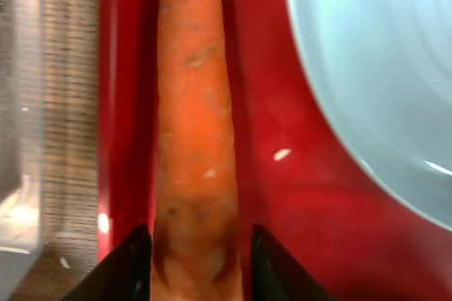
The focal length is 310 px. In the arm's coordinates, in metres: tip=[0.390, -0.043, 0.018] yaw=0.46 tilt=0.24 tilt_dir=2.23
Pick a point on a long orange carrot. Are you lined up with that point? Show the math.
Long orange carrot: pixel (195, 256)
Where the gripper would land: (200, 239)
Error right in the picture ≈ 0.000 m
Error up in the picture ≈ 0.005 m (measured in the arm's xy plane; from this camera angle, the point appears below the landing spot)
Picture right, in the arm's axes = (cos(yaw), sin(yaw)) = (cos(0.46), sin(0.46)) = (0.896, 0.444)
Picture up, in the arm's axes = (-sin(yaw), cos(yaw)) = (-0.444, 0.896)
Move = error right × picture right + error up × picture up = 0.000 × (0.896, 0.444) + 0.005 × (-0.444, 0.896) = (-0.002, 0.004) m
Goal = tip + move = (0.390, -0.043) + (-0.002, 0.004) = (0.388, -0.039) m
Distance to move = √((-0.002)² + 0.004²) = 0.004 m
Lined up (within 0.02 m)? 0.004 < 0.02, so yes
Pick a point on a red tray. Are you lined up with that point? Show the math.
Red tray: pixel (379, 256)
Where the gripper would land: (200, 239)
Error right in the picture ≈ 0.070 m
Error up in the picture ≈ -0.021 m
Picture right, in the arm's axes = (cos(yaw), sin(yaw)) = (cos(0.46), sin(0.46)) = (0.896, 0.444)
Picture up, in the arm's axes = (-sin(yaw), cos(yaw)) = (-0.444, 0.896)
Move = error right × picture right + error up × picture up = 0.070 × (0.896, 0.444) + (-0.021) × (-0.444, 0.896) = (0.072, 0.012) m
Goal = tip + move = (0.390, -0.043) + (0.072, 0.012) = (0.462, -0.031) m
Distance to move = √(0.072² + 0.012²) = 0.073 m
Lined up (within 0.02 m)? 0.073 ≥ 0.02, so no
